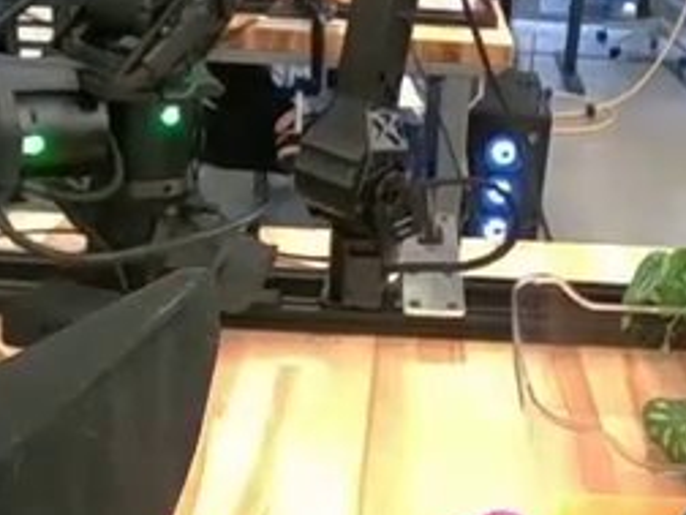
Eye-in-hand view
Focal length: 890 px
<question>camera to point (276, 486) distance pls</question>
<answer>574 millimetres, roughly.</answer>
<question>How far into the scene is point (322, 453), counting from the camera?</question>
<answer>It's about 603 millimetres away.</answer>
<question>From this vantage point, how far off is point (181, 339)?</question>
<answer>Point (181, 339) sits about 96 millimetres away.</answer>
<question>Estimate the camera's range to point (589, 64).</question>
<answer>4446 millimetres or so.</answer>
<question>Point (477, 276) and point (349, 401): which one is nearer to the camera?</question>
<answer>Pretty sure it's point (349, 401).</answer>
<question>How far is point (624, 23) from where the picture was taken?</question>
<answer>Approximately 4405 millimetres.</answer>
